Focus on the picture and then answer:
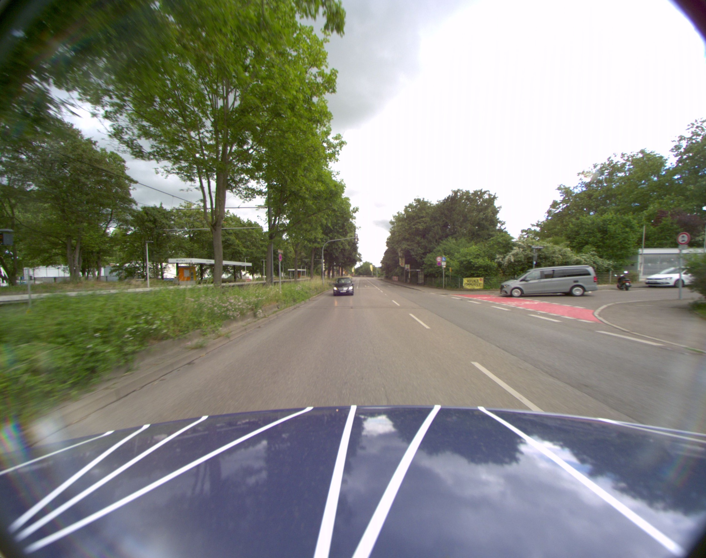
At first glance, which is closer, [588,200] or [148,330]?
[148,330]

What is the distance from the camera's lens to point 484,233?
35251 millimetres

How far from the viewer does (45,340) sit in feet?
11.8

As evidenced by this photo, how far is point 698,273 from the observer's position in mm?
8903

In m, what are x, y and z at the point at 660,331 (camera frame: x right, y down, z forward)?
(9.46, 1.53, 7.67)

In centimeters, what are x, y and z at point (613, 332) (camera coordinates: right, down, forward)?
(821, 160, 786)

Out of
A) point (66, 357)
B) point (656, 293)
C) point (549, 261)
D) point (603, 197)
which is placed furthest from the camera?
point (603, 197)

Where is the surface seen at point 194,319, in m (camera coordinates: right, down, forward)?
(-4.04, 0.95, 6.26)

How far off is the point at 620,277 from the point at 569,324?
18.6 metres

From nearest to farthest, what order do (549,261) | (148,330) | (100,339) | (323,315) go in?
(100,339) < (148,330) < (323,315) < (549,261)

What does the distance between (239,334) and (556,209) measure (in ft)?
228

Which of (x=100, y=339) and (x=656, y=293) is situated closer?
(x=100, y=339)

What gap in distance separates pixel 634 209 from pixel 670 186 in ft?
15.4

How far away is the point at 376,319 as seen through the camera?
33.7 ft

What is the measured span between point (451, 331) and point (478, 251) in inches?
779

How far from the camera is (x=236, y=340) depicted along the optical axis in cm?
675

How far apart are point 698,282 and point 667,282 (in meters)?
12.6

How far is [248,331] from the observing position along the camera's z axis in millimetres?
7620

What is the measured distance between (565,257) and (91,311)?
27.7 m

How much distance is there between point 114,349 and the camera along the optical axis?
13.4ft

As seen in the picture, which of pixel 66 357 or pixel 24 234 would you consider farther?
pixel 24 234

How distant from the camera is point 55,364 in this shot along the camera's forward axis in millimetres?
3324

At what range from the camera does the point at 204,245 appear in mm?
35533
